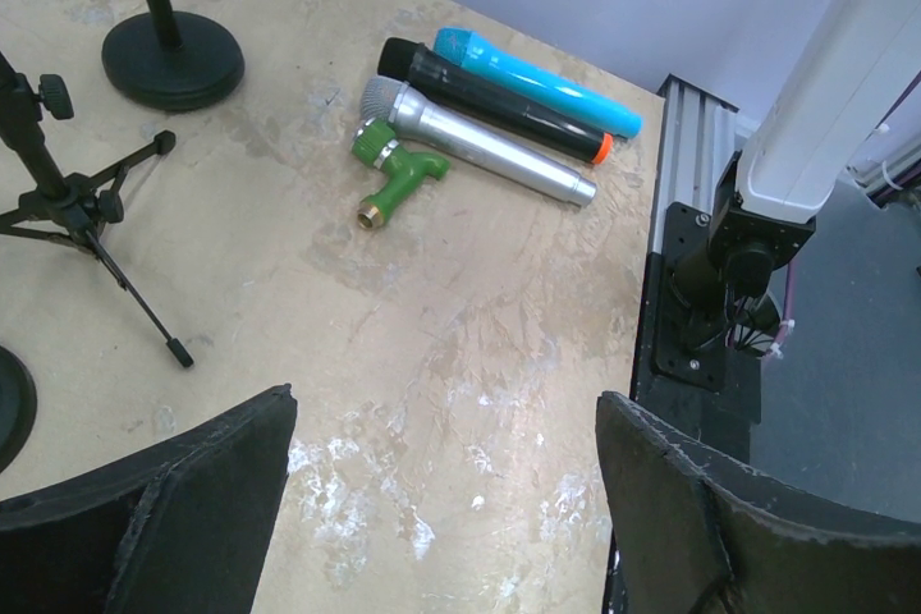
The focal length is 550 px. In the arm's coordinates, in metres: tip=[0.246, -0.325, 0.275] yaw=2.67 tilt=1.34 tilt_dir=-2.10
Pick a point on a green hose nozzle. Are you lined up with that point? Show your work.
Green hose nozzle: at (377, 150)
Where the gripper would land if it went straight down: (366, 525)
Gap right in the image: about -0.020 m
Gap up in the image: about 0.297 m
Image right, in the arm's axes = (cos(yaw), sin(yaw)) = (cos(2.67), sin(2.67)) = (-0.891, 0.454)
Image up, in the arm's axes = (-sin(yaw), cos(yaw)) = (-0.454, -0.891)
Move = gap right * image right + gap up * image up = -0.020 * (-0.891, 0.454) + 0.297 * (-0.454, -0.891) = (-0.117, -0.274) m
Target = tip + move = (0.246, -0.325) + (-0.117, -0.274) = (0.129, -0.599) m
Distance to move = sqrt((-0.117)^2 + (-0.274)^2) = 0.298 m
Lined up (within 0.02 m)? 0.298 >= 0.02, so no
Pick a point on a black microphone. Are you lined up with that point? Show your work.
Black microphone: at (412, 64)
Where the gripper would land if it went straight down: (366, 525)
Gap right in the image: about 0.001 m
Gap up in the image: about 0.394 m
Image right, in the arm's axes = (cos(yaw), sin(yaw)) = (cos(2.67), sin(2.67)) = (-0.891, 0.454)
Image up, in the arm's axes = (-sin(yaw), cos(yaw)) = (-0.454, -0.891)
Move = gap right * image right + gap up * image up = 0.001 * (-0.891, 0.454) + 0.394 * (-0.454, -0.891) = (-0.180, -0.351) m
Target = tip + move = (0.246, -0.325) + (-0.180, -0.351) = (0.066, -0.676) m
Distance to move = sqrt((-0.180)^2 + (-0.351)^2) = 0.394 m
Lined up (within 0.02 m)? 0.394 >= 0.02, so no
